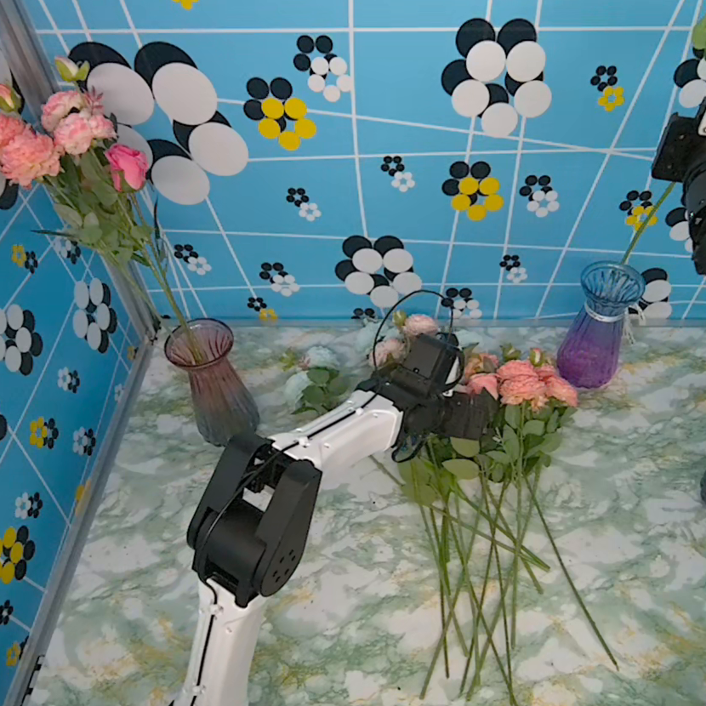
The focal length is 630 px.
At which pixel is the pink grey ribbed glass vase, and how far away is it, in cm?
(227, 416), 99.2 cm
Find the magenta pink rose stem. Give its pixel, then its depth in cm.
(127, 165), 79.8 cm
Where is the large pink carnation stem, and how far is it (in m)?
(17, 152), 0.745 m
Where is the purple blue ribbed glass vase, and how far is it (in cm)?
(593, 335), 103.5 cm
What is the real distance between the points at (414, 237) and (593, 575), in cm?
63.2
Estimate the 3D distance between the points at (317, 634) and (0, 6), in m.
0.91
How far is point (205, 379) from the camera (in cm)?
92.6
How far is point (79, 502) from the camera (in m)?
1.03
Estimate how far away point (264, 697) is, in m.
0.81
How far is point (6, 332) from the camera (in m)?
0.85
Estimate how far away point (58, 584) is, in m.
0.95
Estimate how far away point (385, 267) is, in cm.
117.7
